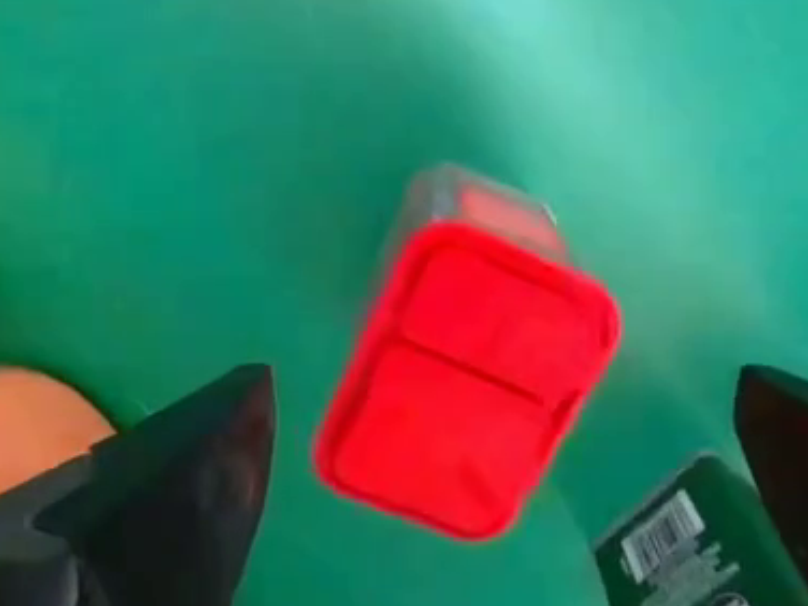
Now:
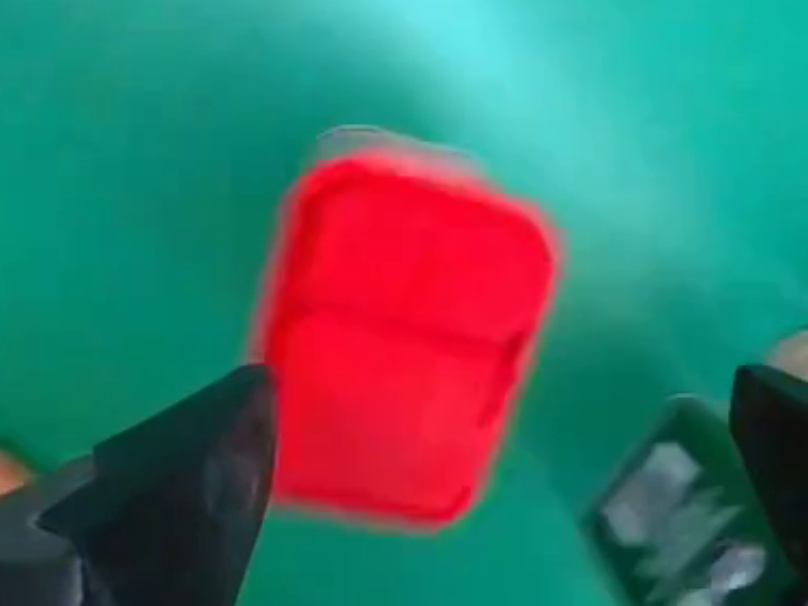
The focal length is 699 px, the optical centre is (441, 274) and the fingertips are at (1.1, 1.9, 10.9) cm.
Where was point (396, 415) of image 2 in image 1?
[457, 445]
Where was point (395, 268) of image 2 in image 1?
[478, 322]
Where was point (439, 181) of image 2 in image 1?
[528, 261]
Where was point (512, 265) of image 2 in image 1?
[577, 333]
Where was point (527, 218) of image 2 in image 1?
[597, 295]
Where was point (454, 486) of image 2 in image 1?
[496, 517]
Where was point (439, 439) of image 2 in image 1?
[490, 473]
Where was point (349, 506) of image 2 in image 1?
[404, 515]
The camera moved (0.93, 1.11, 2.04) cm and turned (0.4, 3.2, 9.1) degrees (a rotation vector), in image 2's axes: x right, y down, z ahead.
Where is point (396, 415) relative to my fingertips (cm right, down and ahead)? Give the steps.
Same point in image 1: (457, 445)
Lens distortion: small
Corrected for the turn = (457, 445) rotated by (-0.4, -3.2, -9.1) degrees = (445, 448)
Parallax in x = 445 − 396 = 49 px
Pixels from centre = 445 − 441 = 4 px
Depth = (focal length × move right − pixels from centre × move ahead) ÷ parallax = (699 × 0.93 − 4 × 2.04) ÷ 49 = (650.07 − 8.16) ÷ 49 = 641.91 ÷ 49 = 13.1 cm
Right of the camera = (x − centre x) × depth ÷ focal length = (396 − 441) × 13.1 ÷ 699 = -0.8 cm
Down from the camera = (y − centre y) × depth ÷ focal length = (415 − 274) × 13.1 ÷ 699 = 2.6 cm
Offset = (right, down, depth) − fingertips = (-0.8, 2.6, 13.1) − (1.1, 1.9, 10.9) = (-1.9, 0.7, 2.2) cm
Between the fingers? no
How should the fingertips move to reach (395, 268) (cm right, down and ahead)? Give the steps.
Same point in image 1: (478, 322)
Lens distortion: small
Corrected for the turn = (478, 322) rotated by (-0.4, -3.2, -9.1) degrees = (447, 323)
Parallax in y = 323 − 268 = 55 px
Pixels from centre = 323 − 274 = 49 px
Depth = (focal length × move down − pixels from centre × move ahead) ÷ parallax = (699 × 1.11 − 49 × 2.04) ÷ 55 = (775.89 − 99.96) ÷ 55 = 675.93 ÷ 55 = 12.3 cm
Right of the camera = (x − centre x) × depth ÷ focal length = (395 − 441) × 12.3 ÷ 699 = -0.8 cm
Down from the camera = (y − centre y) × depth ÷ focal length = (268 − 274) × 12.3 ÷ 699 = -0.1 cm
Offset = (right, down, depth) − fingertips = (-0.8, -0.1, 12.3) − (1.1, 1.9, 10.9) = (-1.9, -2.0, 1.4) cm
Between the fingers? no
